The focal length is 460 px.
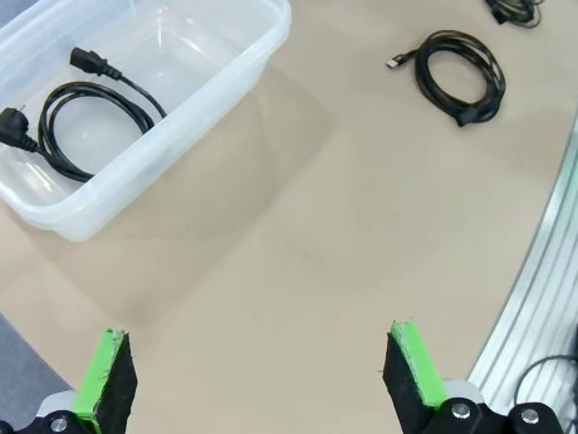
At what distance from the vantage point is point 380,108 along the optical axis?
0.554m

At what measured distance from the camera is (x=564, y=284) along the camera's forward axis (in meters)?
0.694

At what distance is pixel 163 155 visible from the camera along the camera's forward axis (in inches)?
16.17

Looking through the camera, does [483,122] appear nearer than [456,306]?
No

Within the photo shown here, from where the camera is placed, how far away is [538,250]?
2.311 ft

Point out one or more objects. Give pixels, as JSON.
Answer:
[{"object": "clear plastic bin", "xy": [187, 135]}]

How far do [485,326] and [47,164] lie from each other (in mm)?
508

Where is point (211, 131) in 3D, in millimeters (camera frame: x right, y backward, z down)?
(-85, -493, -95)

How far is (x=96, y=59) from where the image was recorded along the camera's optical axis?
1.478ft

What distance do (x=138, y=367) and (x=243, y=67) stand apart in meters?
0.290

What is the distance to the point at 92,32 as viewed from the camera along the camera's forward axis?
1.516ft

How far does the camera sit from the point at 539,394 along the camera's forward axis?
611 millimetres

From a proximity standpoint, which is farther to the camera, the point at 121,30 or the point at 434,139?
the point at 434,139

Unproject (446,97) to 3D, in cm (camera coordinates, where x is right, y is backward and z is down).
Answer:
(21.2, -57.0, -15.9)

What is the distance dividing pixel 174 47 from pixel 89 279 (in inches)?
11.55

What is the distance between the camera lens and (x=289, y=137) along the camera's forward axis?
0.510 metres

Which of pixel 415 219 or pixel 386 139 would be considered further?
pixel 386 139

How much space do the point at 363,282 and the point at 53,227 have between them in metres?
0.302
